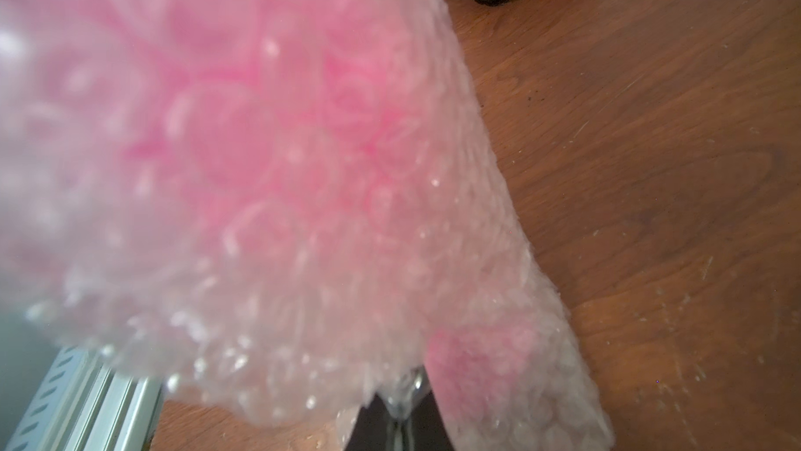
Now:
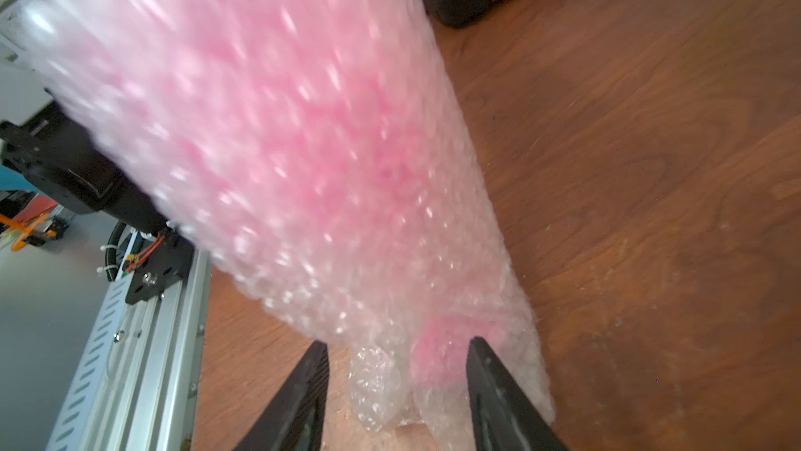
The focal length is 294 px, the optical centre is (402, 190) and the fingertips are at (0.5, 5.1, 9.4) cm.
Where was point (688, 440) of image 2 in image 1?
out of view
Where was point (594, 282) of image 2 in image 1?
[661, 312]
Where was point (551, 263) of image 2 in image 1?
[597, 280]
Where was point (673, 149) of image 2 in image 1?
[784, 139]
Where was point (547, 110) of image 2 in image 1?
[599, 90]
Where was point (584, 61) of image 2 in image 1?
[652, 33]
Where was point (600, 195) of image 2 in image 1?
[672, 195]
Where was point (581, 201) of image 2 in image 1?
[644, 202]
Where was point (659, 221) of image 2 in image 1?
[765, 235]
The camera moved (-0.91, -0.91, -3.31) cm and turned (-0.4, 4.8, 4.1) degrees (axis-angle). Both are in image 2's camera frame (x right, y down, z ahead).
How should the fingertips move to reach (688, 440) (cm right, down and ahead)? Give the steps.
Match in image 1: out of view, so can't triangulate
Depth ≈ 10.7 cm
Right of the camera ≈ 10.5 cm
Down from the camera ≈ 8.5 cm
Offset = (right, down, depth) - fingertips = (10.5, 8.5, 10.7) - (0.5, 5.1, 9.4) = (10.0, 3.4, 1.3) cm
Between the fingers? no
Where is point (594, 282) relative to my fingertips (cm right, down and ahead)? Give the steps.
Match in image 1: (661, 312)
Lens distortion: small
Without the rotation = (661, 312) rotated by (0.4, -4.8, -4.1) degrees = (627, 285)
Disparity in x = 627 - 594 = 33 px
Pixels from centre = 627 - 402 = 225 px
Depth = (focal length × move right - pixels from centre × move ahead) / disparity = (294 × (-0.91) - 225 × (-3.31)) / 33 = (-267.54 - (-744.75)) / 33 = 477.21 / 33 = 14.5 cm
Right of the camera ≈ 9.5 cm
Down from the camera ≈ 4.2 cm
Offset = (right, down, depth) - fingertips = (9.5, 4.2, 14.5) - (0.5, 5.1, 9.4) = (9.0, -0.9, 5.1) cm
Between the fingers? no
